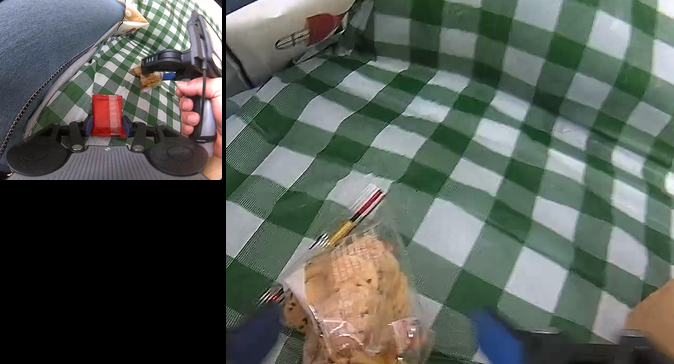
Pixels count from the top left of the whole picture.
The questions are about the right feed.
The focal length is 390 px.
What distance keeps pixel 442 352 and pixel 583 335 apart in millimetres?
92

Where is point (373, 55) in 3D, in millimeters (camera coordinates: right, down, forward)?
(-73, -127, 377)

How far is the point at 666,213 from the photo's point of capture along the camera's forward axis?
32.0 cm

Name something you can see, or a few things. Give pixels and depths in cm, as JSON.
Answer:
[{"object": "cookie bag", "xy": [356, 317], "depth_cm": 15.0}, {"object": "checked cloth", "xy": [488, 137], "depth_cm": 32.7}]

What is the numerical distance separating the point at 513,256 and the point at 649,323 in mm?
97

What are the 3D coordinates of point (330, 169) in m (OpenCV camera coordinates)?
(-0.080, -0.009, 0.257)

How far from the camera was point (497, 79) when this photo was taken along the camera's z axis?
0.369 m

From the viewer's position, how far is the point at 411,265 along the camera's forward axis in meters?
0.226

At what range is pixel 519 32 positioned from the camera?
316 mm

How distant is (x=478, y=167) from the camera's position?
29.5cm

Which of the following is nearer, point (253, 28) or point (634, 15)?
point (253, 28)

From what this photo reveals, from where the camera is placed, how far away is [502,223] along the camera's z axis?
0.856ft

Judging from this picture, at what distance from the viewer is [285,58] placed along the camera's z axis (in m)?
0.315

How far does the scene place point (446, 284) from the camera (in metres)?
0.225

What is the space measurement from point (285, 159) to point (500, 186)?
0.155m

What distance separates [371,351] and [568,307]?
139 millimetres

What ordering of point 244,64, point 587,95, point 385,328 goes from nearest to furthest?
point 385,328 → point 244,64 → point 587,95

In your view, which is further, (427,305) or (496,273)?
(496,273)
